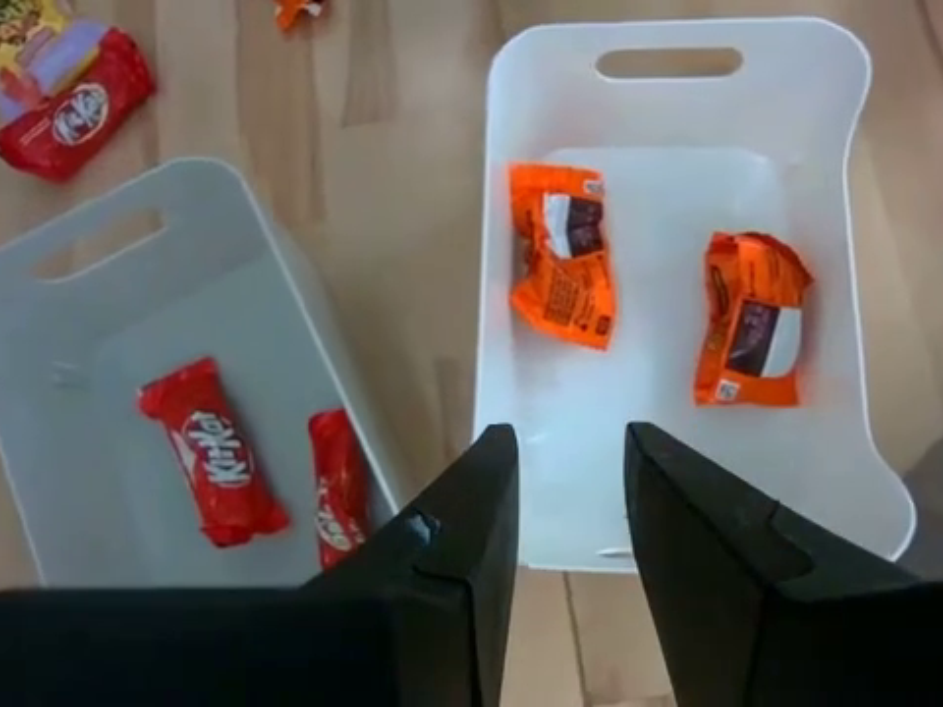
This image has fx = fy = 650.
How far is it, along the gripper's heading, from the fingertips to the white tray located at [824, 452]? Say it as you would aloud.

Twelve centimetres.

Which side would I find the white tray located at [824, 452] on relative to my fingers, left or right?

Right.

